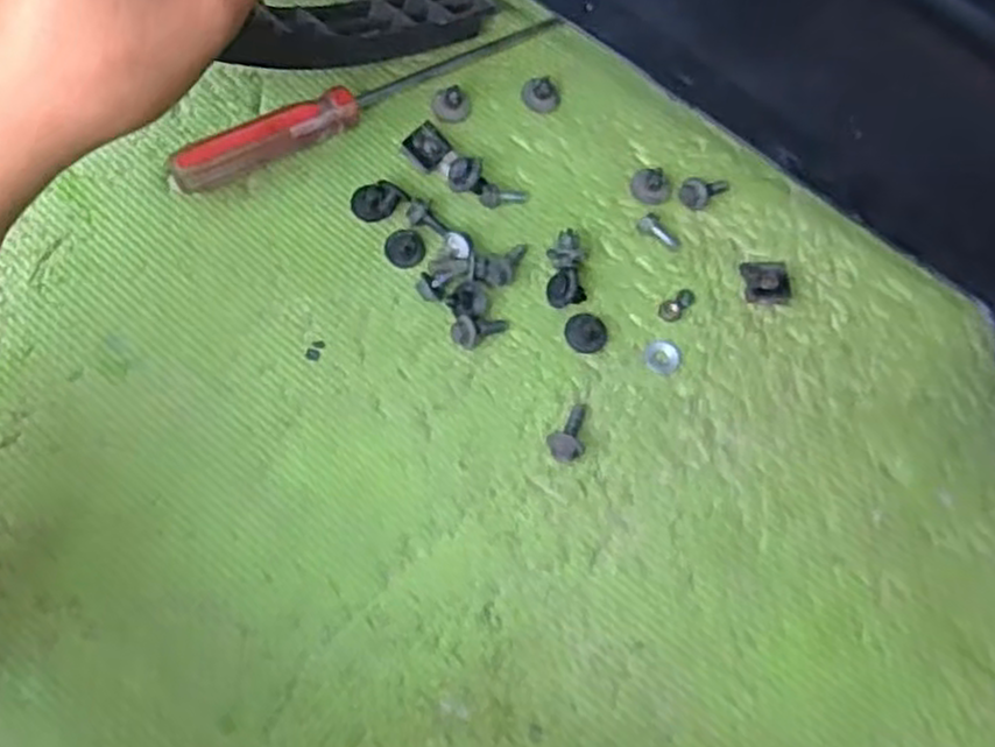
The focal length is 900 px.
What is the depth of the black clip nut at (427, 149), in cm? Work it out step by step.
Edges: (413, 129), (445, 162)
Physical size: about 2.3 cm
Apparent size = sqrt((445 - 413)^2 + (162 - 129)^2) = 46 px
Distance from the camera = focal length * physical size / apparent size = 900 * 2.3 / 46 = 45.0 cm
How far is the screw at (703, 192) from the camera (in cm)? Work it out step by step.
Edges: (679, 186), (727, 191)
Physical size: about 2.4 cm
Apparent size = sqrt((727 - 679)^2 + (191 - 186)^2) = 48 px
Distance from the camera = focal length * physical size / apparent size = 900 * 2.4 / 48 = 45.0 cm
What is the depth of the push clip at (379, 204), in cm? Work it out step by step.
Edges: (357, 218), (394, 183)
Physical size: about 2.5 cm
Apparent size = sqrt((394 - 357)^2 + (218 - 183)^2) = 51 px
Distance from the camera = focal length * physical size / apparent size = 900 * 2.5 / 51 = 44.1 cm
